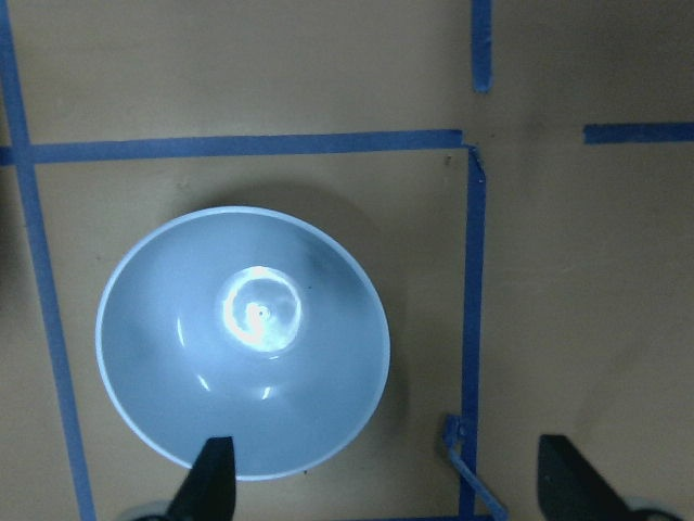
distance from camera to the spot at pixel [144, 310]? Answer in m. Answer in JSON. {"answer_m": 0.259}
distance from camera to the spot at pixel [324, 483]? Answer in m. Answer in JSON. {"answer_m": 0.311}
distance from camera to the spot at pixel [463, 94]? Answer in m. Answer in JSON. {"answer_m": 0.253}
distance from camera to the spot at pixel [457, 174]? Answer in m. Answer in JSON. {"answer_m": 0.263}
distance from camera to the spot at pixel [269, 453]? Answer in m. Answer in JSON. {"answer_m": 0.263}
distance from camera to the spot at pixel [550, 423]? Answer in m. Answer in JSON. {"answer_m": 0.300}
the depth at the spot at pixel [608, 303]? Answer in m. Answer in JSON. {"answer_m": 0.281}
